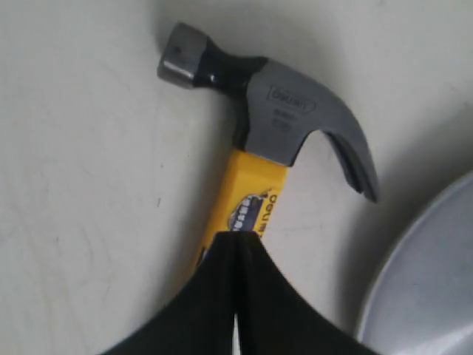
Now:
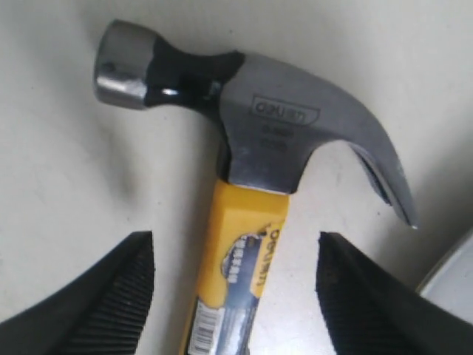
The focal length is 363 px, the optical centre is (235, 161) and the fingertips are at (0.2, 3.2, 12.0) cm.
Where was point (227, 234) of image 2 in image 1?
[237, 193]
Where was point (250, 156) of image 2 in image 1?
[264, 131]
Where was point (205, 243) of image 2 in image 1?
[217, 198]
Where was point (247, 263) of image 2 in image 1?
[249, 220]
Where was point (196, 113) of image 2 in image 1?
[225, 96]
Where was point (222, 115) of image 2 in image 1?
[247, 96]
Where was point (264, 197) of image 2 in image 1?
[268, 166]
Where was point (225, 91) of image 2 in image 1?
[252, 80]
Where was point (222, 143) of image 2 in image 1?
[241, 120]
